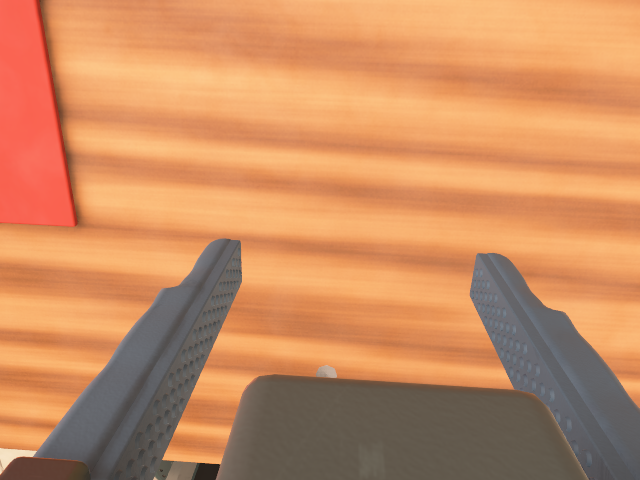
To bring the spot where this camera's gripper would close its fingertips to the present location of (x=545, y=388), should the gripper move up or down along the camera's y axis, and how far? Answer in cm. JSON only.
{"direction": "down", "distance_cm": 2.3}

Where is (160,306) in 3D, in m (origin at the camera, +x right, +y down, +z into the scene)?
(-0.041, 0.017, 0.122)

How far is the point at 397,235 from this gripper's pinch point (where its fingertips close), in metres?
0.192

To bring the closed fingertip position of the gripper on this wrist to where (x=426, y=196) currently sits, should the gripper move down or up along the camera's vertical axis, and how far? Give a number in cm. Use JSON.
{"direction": "up", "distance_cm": 4.1}

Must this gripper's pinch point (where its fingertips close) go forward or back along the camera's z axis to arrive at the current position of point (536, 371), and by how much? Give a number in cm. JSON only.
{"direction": "back", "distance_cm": 5.9}

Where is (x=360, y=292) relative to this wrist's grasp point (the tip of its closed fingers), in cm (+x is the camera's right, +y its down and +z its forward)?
(1.9, 3.2, 20.6)

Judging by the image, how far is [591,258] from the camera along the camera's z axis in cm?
35.2

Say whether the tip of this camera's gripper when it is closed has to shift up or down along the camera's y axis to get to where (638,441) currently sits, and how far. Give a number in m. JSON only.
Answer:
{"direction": "down", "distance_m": 0.026}

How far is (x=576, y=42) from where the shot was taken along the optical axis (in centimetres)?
29.8

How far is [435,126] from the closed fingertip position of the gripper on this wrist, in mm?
189

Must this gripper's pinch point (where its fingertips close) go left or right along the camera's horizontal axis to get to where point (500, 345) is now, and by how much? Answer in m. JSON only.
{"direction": "right", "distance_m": 0.038}

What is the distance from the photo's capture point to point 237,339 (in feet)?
1.303

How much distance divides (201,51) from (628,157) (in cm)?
29.5

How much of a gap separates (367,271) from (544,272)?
0.436 ft

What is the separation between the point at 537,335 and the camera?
116 mm

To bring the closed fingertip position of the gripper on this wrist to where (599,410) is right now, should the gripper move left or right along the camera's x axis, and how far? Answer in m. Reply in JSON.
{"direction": "right", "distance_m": 0.041}

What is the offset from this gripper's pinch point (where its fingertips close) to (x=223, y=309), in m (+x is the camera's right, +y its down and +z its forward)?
(-0.042, 0.011, -0.025)

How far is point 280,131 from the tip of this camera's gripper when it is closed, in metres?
0.187

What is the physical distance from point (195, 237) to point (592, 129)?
0.951ft

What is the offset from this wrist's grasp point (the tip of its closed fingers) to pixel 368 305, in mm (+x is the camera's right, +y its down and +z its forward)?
(26, 42, 210)
